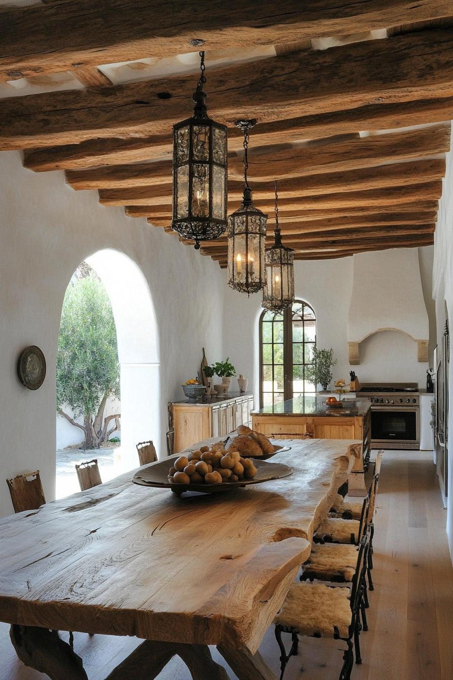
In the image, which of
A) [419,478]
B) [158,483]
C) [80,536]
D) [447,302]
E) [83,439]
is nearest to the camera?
[80,536]

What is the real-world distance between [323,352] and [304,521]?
8.08 m

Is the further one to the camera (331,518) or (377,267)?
(377,267)

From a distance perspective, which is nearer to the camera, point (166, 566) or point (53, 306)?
point (166, 566)

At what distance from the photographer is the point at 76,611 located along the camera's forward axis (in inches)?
63.6

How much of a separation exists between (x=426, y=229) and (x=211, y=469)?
6116mm

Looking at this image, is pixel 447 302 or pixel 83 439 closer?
pixel 447 302

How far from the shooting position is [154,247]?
7.48 metres

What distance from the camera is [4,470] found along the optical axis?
4617 millimetres

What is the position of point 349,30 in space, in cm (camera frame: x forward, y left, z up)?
(272, -56, 141)

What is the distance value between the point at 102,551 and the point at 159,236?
596 centimetres

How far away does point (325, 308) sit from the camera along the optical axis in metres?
10.4

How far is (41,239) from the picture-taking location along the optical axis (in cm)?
511

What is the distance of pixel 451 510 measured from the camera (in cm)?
460

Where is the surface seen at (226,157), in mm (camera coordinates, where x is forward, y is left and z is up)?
(2705, 1, 829)

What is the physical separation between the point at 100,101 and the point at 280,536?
9.91 feet

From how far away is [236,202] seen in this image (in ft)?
21.4

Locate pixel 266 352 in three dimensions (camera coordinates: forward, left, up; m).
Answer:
(10.97, -0.73, -0.23)

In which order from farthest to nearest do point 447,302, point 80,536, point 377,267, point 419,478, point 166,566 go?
point 377,267
point 419,478
point 447,302
point 80,536
point 166,566

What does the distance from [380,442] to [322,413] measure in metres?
3.66

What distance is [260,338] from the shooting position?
36.0 feet

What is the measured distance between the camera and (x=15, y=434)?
477 centimetres

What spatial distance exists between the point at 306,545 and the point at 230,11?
2.27 m
